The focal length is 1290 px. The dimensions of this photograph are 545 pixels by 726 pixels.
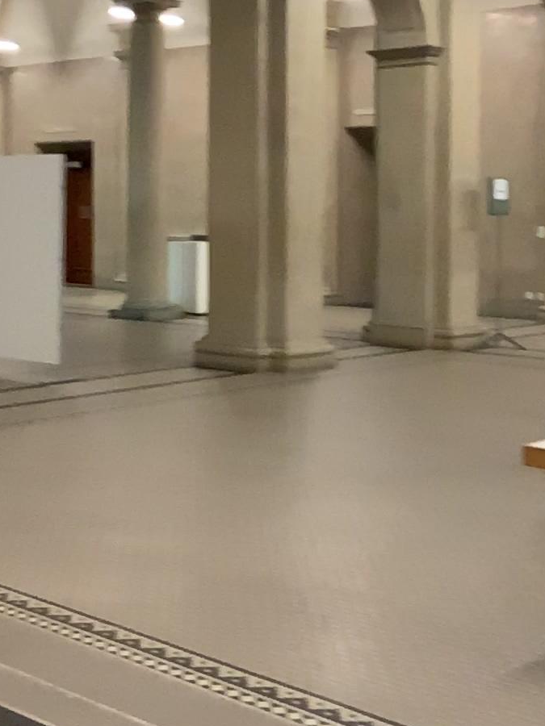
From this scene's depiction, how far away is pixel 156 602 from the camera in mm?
4795

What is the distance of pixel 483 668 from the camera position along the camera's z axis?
4.29 meters

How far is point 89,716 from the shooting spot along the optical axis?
12.8 feet

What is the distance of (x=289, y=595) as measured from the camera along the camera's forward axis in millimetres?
4924

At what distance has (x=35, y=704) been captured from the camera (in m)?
3.97

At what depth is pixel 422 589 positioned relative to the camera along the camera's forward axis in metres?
5.00
